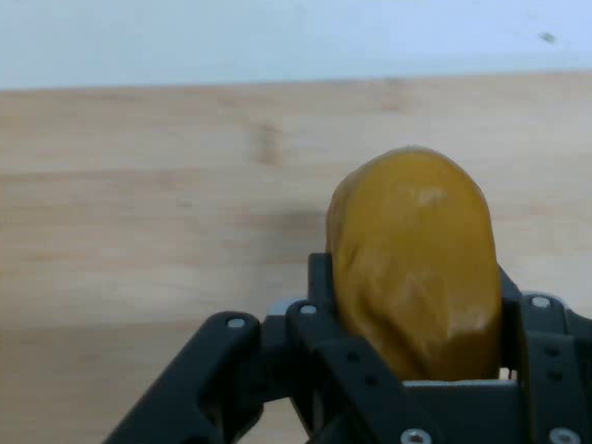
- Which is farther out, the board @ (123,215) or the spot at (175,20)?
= spot at (175,20)
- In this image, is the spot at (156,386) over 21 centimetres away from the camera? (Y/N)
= N
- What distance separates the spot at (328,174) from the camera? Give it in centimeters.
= 29.2
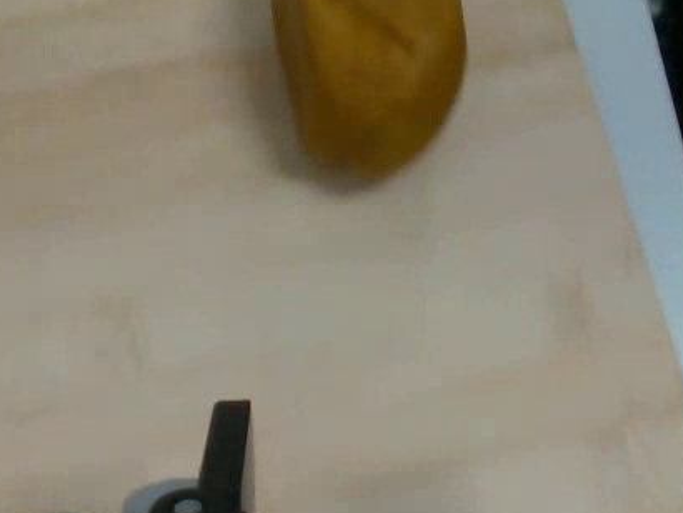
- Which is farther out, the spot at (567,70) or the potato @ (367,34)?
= spot at (567,70)
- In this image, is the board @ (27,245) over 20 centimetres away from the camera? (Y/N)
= Y
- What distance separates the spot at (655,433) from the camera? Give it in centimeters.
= 29.2
